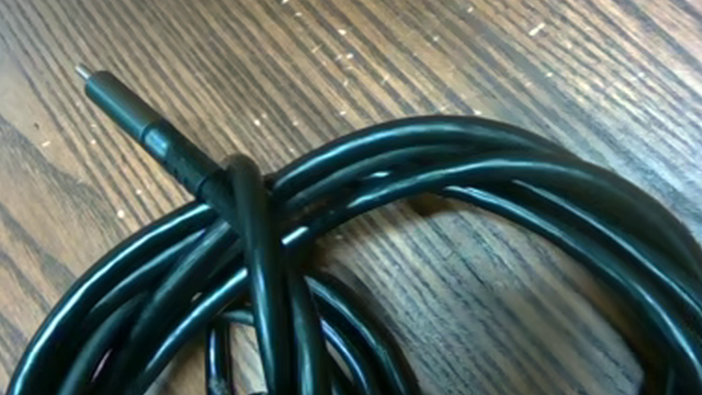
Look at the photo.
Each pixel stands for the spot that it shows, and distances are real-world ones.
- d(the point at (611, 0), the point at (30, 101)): 0.145 m
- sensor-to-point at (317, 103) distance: 0.134 m
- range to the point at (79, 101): 0.156 m
